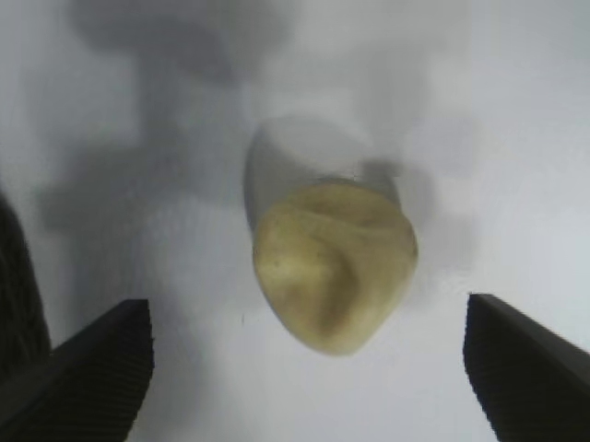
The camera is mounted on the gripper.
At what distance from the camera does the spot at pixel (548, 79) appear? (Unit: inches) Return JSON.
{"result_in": 6.5}
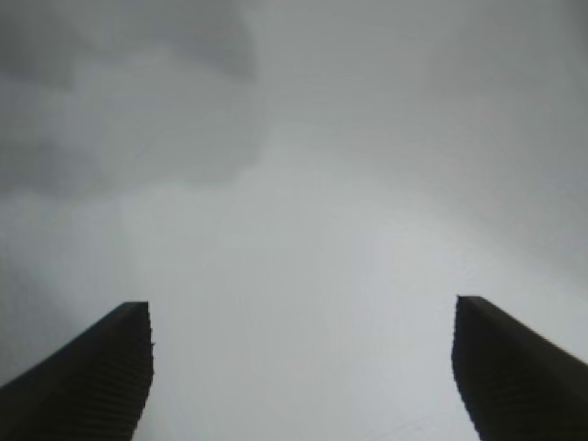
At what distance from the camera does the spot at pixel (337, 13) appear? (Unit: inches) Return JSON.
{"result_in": 9.2}
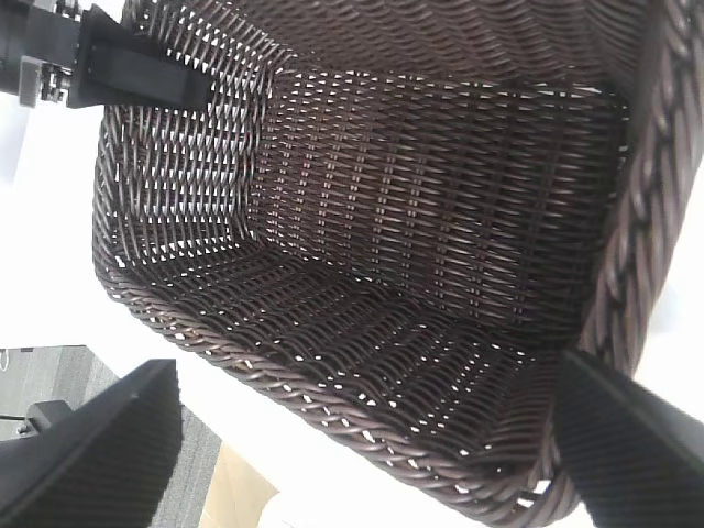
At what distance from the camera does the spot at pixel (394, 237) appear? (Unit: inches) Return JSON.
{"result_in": 12.9}
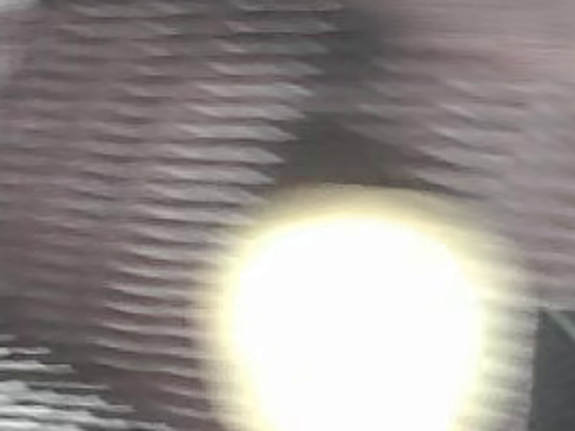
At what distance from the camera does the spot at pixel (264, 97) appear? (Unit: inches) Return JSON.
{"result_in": 10.1}
